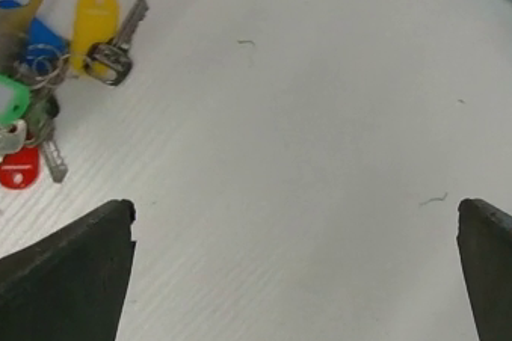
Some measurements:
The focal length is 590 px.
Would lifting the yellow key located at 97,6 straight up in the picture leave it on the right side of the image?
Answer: no
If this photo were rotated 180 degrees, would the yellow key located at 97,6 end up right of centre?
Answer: yes
